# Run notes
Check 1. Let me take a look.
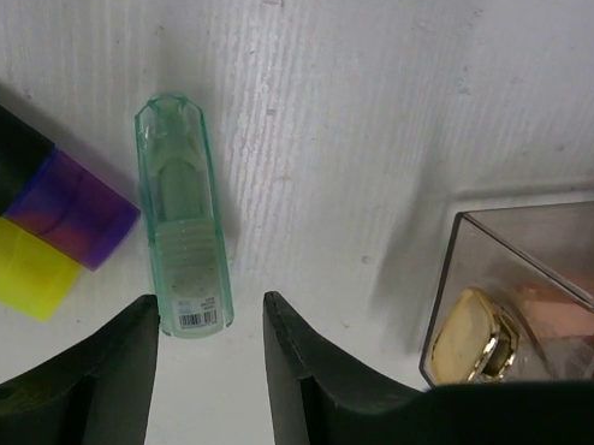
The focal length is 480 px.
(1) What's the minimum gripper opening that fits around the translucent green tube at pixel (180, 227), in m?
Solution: about 0.024 m
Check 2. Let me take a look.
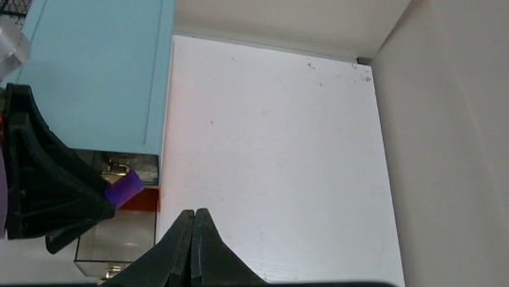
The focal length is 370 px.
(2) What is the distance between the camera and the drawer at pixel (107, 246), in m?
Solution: about 0.442 m
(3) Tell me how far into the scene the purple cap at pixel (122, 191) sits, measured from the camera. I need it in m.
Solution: about 0.332 m
